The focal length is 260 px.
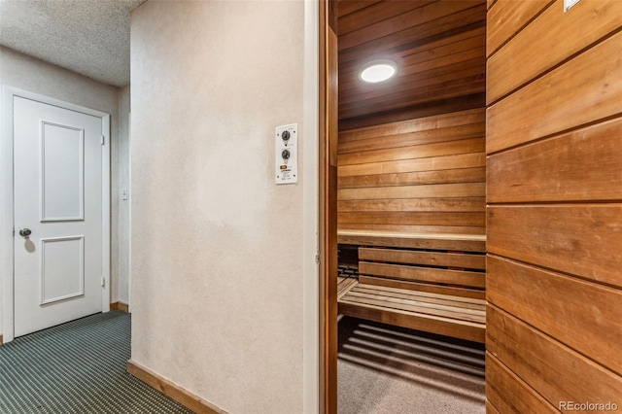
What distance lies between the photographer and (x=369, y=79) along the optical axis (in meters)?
2.18

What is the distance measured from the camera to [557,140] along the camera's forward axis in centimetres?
70

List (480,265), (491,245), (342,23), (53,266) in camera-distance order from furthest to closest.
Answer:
1. (53,266)
2. (480,265)
3. (342,23)
4. (491,245)

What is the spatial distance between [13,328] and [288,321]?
2.76 m

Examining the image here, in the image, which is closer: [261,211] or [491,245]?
[491,245]

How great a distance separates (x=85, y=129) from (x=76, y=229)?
40.7 inches

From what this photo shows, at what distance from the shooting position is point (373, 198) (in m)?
2.90

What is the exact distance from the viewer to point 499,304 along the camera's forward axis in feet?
3.03

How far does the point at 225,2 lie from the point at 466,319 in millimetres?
2299

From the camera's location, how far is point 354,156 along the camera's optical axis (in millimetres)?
3076

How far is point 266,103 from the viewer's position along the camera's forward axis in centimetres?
119

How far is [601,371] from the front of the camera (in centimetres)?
60

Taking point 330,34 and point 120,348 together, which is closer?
point 330,34

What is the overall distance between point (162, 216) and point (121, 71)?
201 centimetres

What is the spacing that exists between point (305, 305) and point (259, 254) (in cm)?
32

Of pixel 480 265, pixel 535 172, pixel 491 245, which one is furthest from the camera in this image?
pixel 480 265

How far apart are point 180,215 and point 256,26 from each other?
3.49 ft

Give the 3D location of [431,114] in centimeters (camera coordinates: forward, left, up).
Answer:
(263, -120, 93)

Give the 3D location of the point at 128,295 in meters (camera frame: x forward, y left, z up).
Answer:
(2.88, 1.99, -0.97)

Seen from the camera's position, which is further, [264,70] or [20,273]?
[20,273]

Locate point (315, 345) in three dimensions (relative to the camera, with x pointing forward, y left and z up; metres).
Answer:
(1.05, -0.02, -0.55)

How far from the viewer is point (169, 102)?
1.58m

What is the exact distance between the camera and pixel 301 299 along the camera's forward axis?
1093 mm
